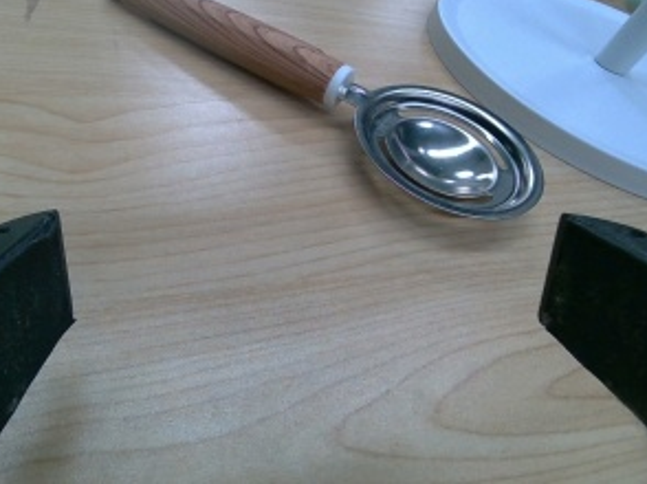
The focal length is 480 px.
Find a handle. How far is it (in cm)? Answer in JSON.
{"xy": [240, 38], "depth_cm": 19.3}
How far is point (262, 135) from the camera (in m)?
0.180
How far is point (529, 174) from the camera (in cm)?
17.6
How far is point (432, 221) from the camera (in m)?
0.169
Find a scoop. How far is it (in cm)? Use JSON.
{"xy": [439, 144], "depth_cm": 17.9}
